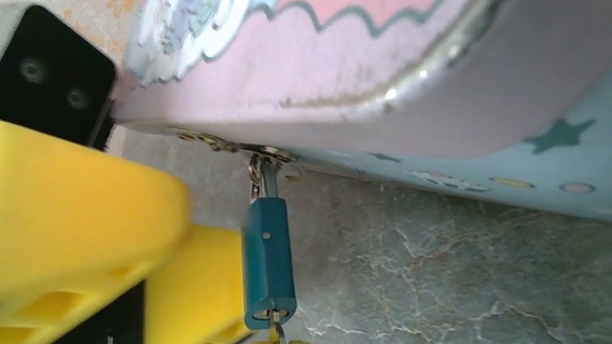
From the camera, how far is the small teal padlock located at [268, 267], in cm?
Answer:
9.2 centimetres.
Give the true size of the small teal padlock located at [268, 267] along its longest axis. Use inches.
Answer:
1.6 inches.
